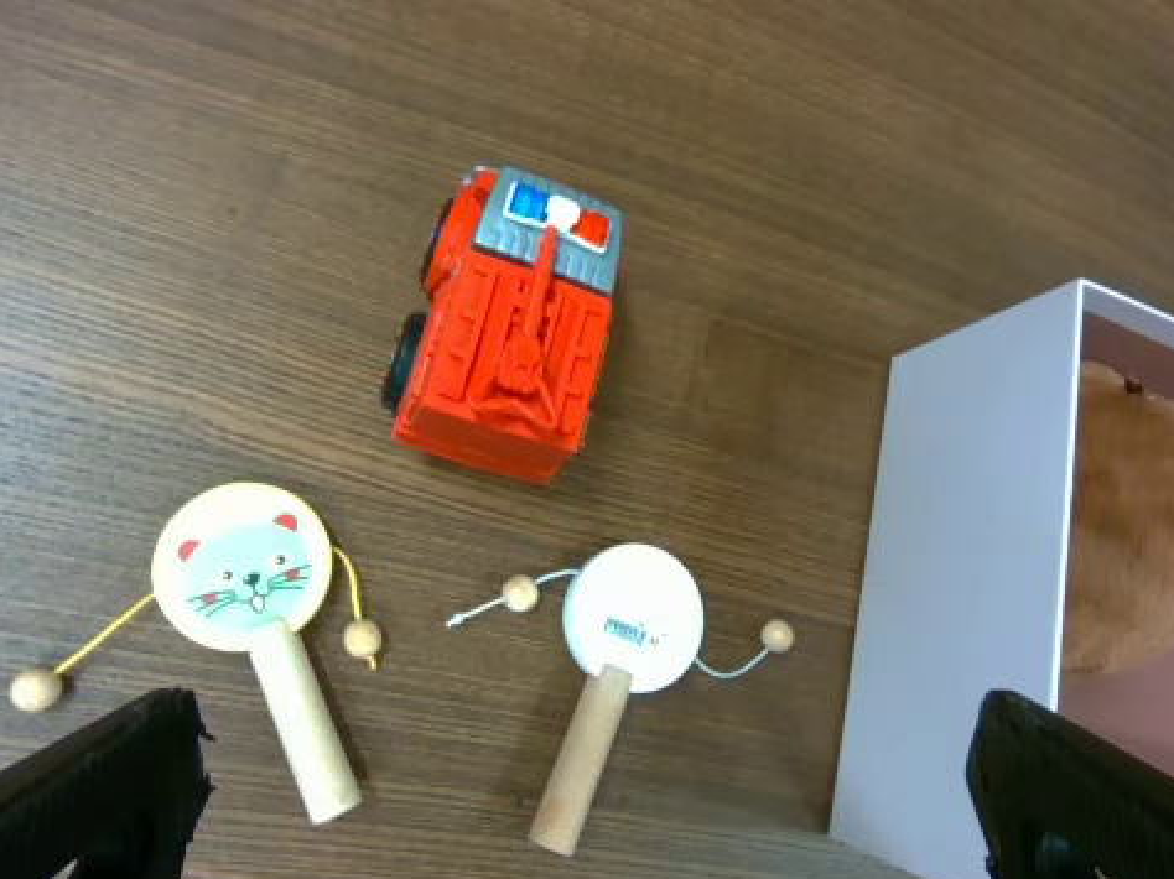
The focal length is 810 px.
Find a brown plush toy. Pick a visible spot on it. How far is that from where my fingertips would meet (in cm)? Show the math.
Where the fingertips would meet: at (583, 731), depth ≈ 9.5 cm
Brown plush toy: at (1152, 479), depth ≈ 25.0 cm
Ahead = object depth − fingertip depth = 25.0 − 9.5 = 15.5 cm
Right of the fingertips ≈ 17.7 cm
Down from the fingertips ≈ -2.4 cm
Distance = √(ahead² + right² + down²) = √(15.5² + 17.7² + (-2.4)²) = 23.6 cm
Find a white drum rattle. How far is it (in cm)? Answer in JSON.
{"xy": [635, 607], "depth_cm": 27.3}
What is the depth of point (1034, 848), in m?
0.083
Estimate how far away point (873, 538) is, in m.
0.317
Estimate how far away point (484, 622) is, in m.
0.266
